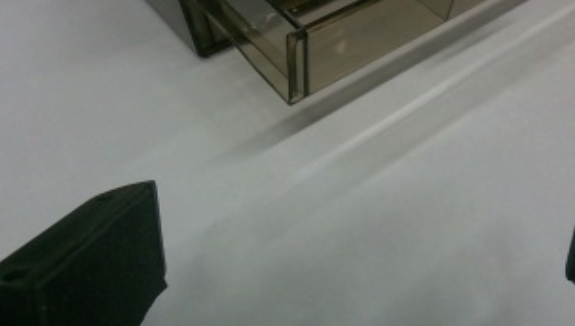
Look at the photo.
Q: Compute the depth of the surface at column 270, row 57 in camera coordinates. Use cm. Return JSON.
A: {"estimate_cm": 14.8}
Q: Compute the depth of the surface at column 0, row 135 in camera coordinates. Use cm. Return JSON.
A: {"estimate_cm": 19.5}
Q: Compute the depth of the surface at column 69, row 127 in camera coordinates. Use cm. Return JSON.
A: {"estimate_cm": 19.4}
Q: Compute the depth of the surface at column 526, row 29 in camera coordinates. Use cm. Return JSON.
A: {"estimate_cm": 20.7}
Q: Compute the depth of the surface at column 496, row 287 in camera coordinates. Use cm. Return JSON.
A: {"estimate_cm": 12.9}
Q: Compute the depth of the surface at column 274, row 84 in camera coordinates. Use cm. Return JSON.
A: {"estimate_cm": 15.4}
Q: how far is the surface at column 431, row 300 from the surface at column 0, row 135 in real life
Use cm. Return JSON.
A: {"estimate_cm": 19.4}
